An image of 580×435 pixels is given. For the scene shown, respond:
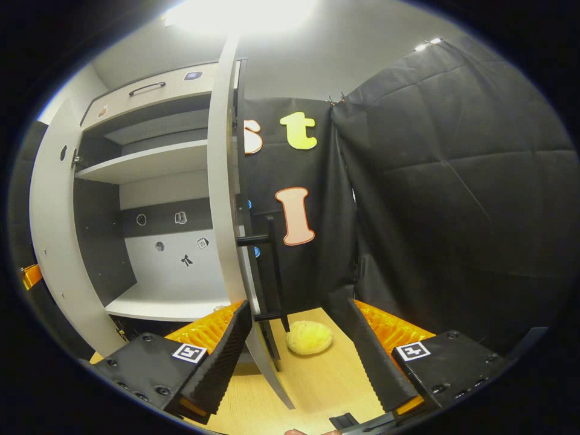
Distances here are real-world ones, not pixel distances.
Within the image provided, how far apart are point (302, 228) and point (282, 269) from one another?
0.265 meters

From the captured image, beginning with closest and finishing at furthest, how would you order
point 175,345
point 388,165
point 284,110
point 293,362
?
point 175,345, point 293,362, point 388,165, point 284,110

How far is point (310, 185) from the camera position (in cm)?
102.4

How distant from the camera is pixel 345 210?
1.037 meters

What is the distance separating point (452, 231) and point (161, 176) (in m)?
1.049

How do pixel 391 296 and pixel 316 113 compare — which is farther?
pixel 316 113

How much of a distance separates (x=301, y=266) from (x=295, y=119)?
957 mm

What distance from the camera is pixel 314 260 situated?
102.3 centimetres

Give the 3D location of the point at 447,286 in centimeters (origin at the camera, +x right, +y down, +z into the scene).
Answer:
(57.4, 28.3, 49.5)

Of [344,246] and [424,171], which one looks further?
[344,246]

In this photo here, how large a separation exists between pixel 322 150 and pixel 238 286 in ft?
3.519

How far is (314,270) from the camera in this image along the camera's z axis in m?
1.024

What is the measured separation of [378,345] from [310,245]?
3.134 ft

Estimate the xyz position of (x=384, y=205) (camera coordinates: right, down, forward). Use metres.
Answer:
(0.432, -0.067, 0.812)

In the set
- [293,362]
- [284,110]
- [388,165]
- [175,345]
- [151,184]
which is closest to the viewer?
[175,345]

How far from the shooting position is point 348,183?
1041mm

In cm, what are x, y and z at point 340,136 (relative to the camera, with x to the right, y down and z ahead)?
(29.5, -54.8, 103.9)

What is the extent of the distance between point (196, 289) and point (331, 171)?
0.953m

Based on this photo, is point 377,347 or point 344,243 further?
point 344,243

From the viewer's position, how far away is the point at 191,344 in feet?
0.238

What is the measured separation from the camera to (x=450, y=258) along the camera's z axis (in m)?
0.487

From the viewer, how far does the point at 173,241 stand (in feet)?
2.080

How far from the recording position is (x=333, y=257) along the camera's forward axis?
40.85 inches
